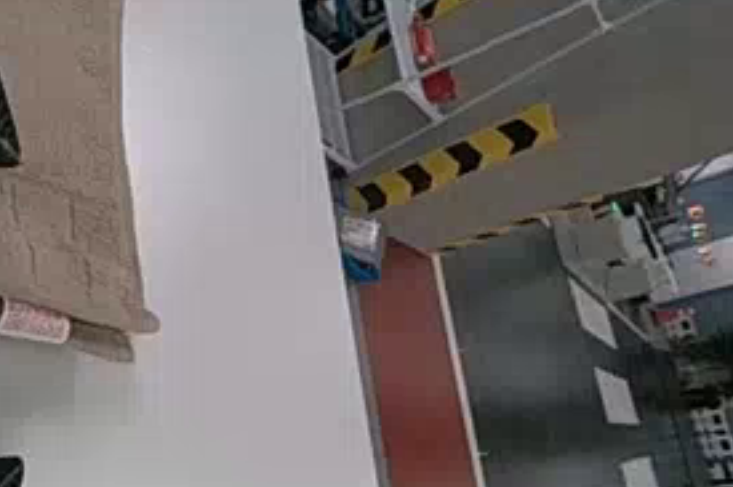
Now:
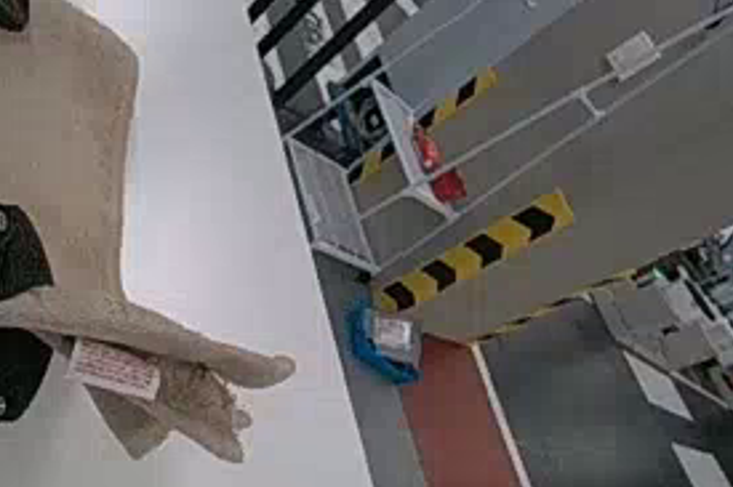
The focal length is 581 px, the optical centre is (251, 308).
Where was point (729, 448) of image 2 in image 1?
[641, 376]
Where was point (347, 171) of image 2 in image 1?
[336, 57]
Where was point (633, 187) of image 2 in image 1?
[620, 111]
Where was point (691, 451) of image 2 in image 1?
[610, 375]
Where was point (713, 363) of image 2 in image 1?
[644, 299]
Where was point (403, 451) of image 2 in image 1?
[355, 347]
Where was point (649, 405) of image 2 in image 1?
[581, 331]
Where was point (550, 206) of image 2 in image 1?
[536, 120]
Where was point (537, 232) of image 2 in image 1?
[518, 147]
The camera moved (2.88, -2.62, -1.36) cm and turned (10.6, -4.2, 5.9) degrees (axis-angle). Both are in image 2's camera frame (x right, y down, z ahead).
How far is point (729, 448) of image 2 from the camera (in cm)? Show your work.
In image 1: (641, 376)
Lens distortion: small
Without the rotation = (641, 376) rotated by (-10.6, 4.2, -5.9) degrees = (733, 448)
Disparity in x = 733 - 729 = 4 px, too small to triangulate
Estimated depth ≈ 778.2 cm
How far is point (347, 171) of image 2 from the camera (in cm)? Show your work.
In image 1: (336, 57)
Lens distortion: small
Without the rotation = (336, 57) rotated by (-10.6, 4.2, -5.9) degrees = (354, 165)
Disparity in x = 354 - 347 = 7 px, too small to triangulate
Estimated depth ≈ 261.4 cm
